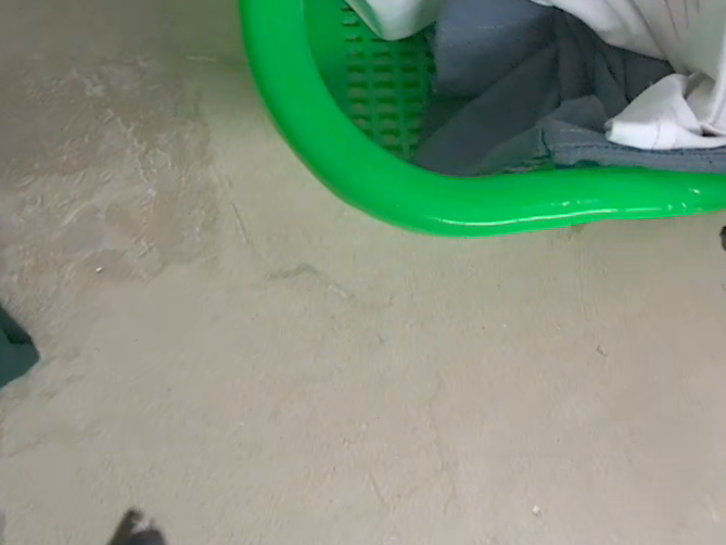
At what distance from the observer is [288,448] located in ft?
0.940

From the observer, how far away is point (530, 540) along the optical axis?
29.9 cm

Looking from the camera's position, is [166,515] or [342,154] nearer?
[342,154]

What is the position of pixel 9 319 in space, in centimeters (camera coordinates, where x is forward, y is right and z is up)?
(27.4, -10.9, -1.1)

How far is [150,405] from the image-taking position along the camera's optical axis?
11.04 inches

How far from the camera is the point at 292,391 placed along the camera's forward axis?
0.948ft

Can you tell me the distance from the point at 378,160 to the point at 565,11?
0.115 metres

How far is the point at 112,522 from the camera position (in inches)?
10.78

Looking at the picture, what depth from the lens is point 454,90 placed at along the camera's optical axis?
0.292 meters

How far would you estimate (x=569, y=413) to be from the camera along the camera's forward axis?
30.9 cm

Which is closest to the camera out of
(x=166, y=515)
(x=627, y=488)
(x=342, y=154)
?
(x=342, y=154)

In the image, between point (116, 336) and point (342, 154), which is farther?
point (116, 336)

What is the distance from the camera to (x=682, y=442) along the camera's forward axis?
318 mm

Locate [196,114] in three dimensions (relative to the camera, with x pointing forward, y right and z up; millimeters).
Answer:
(295, -60, 58)

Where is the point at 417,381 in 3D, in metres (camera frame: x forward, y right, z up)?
(0.298, 0.024, -0.038)

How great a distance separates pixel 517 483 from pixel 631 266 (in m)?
0.102

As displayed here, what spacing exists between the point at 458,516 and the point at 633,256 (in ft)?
0.424

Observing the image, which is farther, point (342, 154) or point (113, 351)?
point (113, 351)

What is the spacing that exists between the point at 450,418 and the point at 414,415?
0.015m

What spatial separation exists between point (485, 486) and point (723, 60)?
0.581 feet

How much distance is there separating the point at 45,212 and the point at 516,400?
7.22 inches

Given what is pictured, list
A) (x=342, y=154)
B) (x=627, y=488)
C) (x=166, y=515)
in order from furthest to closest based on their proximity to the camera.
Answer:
(x=627, y=488)
(x=166, y=515)
(x=342, y=154)

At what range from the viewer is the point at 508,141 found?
0.249m
